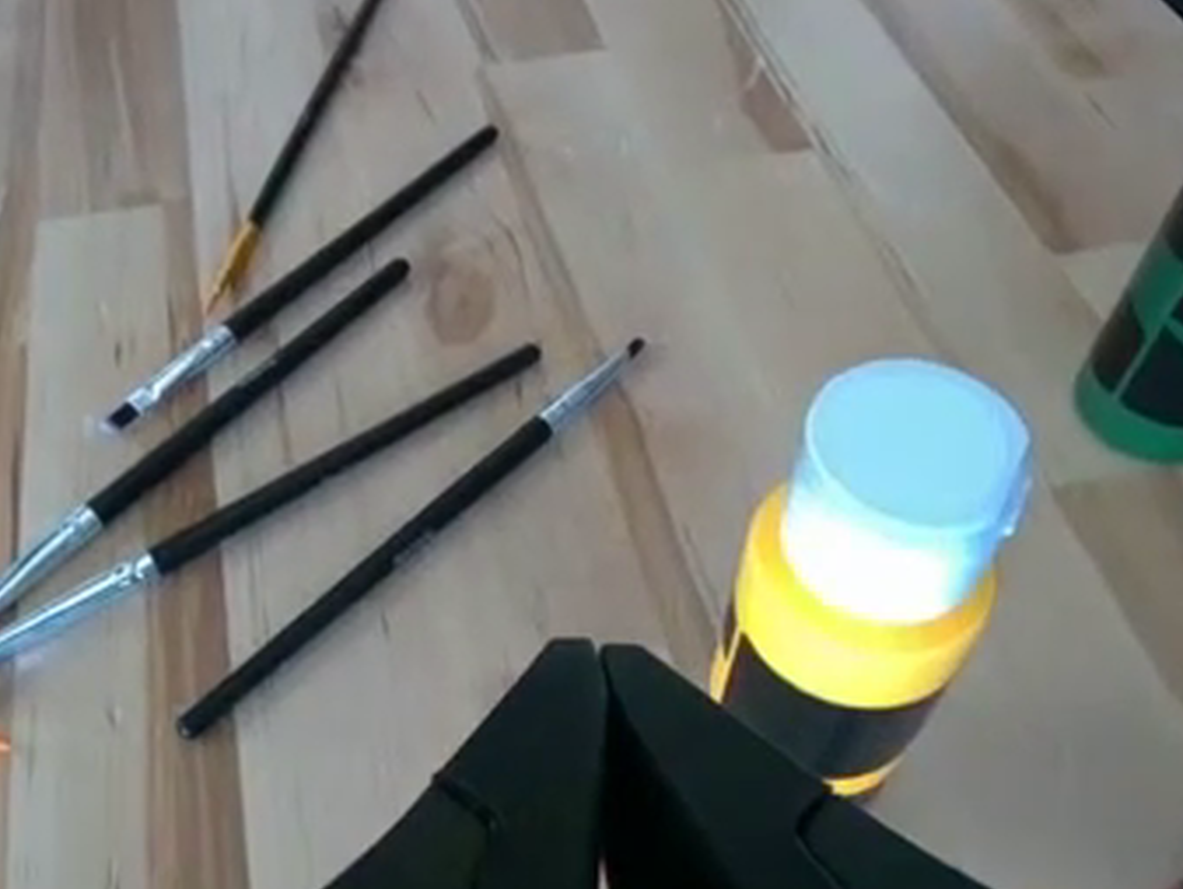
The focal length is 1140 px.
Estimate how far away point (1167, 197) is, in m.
0.308
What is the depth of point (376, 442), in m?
0.261
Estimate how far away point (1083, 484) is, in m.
0.251
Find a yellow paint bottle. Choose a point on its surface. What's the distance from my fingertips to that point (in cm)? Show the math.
Where the fingertips would meet: at (598, 715), depth ≈ 11.0 cm
Yellow paint bottle: at (862, 579), depth ≈ 13.9 cm
Forward = object depth - fingertip depth = 13.9 - 11.0 = 2.9 cm
Right of the fingertips ≈ 3.5 cm
Down from the fingertips ≈ -1.1 cm
Straight-line distance = √(forward² + right² + down²) = √(2.9² + 3.5² + (-1.1)²) = 4.7 cm
